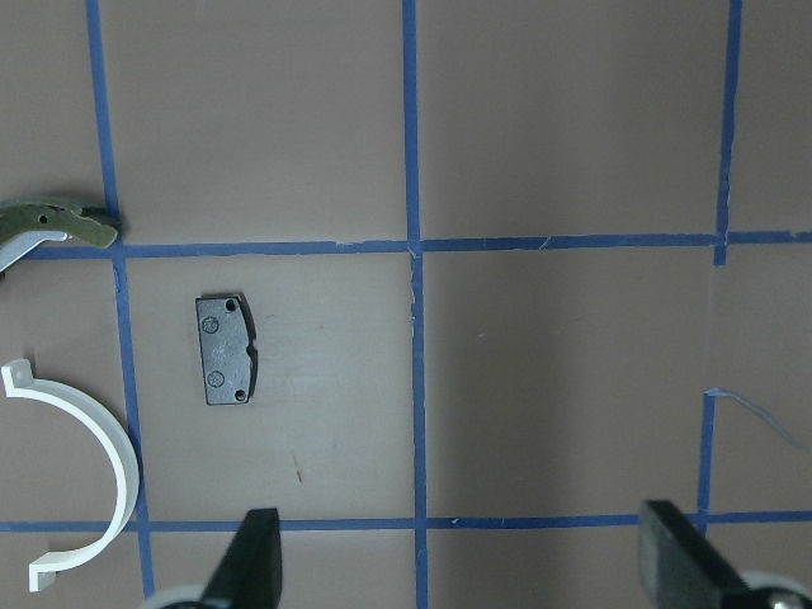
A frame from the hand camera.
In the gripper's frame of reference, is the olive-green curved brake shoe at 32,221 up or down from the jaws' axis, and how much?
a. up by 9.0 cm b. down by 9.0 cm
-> a. up by 9.0 cm
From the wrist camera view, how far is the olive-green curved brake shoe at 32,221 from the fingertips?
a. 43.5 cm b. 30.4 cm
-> a. 43.5 cm
